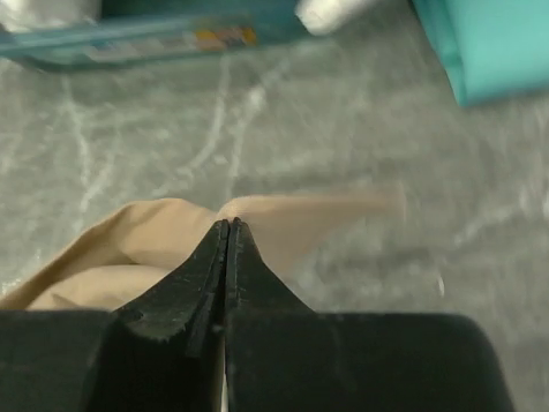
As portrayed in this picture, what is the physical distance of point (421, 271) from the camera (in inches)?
12.25

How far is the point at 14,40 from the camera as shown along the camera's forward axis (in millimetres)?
281

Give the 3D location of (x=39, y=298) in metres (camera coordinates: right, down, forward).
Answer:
(-0.169, 0.066, 0.319)

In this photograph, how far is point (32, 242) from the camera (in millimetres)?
333

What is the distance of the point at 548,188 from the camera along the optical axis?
0.32m

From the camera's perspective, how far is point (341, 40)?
35.2cm

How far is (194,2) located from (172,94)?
0.269 ft

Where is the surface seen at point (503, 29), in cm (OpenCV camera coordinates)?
(15.4, -11.9, 30.5)

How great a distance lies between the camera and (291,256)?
12.32 inches

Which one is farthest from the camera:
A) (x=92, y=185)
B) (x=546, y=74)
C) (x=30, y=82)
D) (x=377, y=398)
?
(x=30, y=82)

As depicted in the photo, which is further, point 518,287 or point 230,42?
point 230,42

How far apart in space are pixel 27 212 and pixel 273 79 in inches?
8.56

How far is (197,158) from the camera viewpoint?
13.33 inches

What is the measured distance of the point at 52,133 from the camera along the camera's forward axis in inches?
13.85

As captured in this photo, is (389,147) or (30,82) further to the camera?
(30,82)

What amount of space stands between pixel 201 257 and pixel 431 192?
249 mm

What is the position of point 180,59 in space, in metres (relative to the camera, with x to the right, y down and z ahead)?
(-0.076, -0.118, 0.357)

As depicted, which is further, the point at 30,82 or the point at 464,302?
the point at 30,82

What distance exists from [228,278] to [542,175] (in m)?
0.30

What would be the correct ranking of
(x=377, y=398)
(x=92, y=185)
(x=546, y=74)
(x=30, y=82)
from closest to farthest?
(x=377, y=398) < (x=546, y=74) < (x=92, y=185) < (x=30, y=82)

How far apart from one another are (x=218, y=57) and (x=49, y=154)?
15.6 centimetres

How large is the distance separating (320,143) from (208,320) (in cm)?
26.9

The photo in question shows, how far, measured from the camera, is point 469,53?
0.30m
